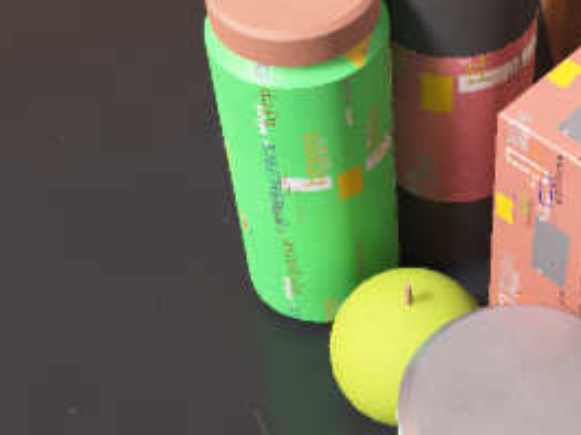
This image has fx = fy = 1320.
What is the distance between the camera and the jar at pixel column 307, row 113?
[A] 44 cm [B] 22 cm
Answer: A
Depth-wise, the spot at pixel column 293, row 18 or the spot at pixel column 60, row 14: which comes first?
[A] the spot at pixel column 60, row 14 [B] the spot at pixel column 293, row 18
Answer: B
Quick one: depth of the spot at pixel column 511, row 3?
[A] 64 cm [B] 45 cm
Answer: B
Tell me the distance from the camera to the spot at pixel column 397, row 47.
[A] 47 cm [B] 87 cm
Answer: A
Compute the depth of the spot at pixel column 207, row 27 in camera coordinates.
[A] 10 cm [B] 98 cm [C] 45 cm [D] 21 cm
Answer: C
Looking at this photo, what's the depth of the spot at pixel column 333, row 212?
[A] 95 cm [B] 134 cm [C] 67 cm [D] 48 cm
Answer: D
